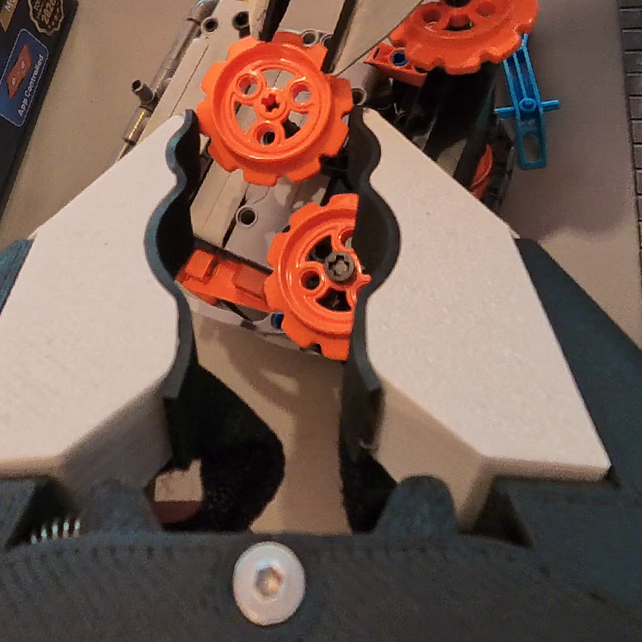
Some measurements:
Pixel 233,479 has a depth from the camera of 9.1 inches.
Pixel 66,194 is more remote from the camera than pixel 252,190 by 5.6 inches.
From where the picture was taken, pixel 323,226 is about 5.9 inches away.
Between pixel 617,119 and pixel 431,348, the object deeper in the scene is pixel 617,119.
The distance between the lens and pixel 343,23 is 4.8 inches.
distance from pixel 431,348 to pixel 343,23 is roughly 3.3 inches
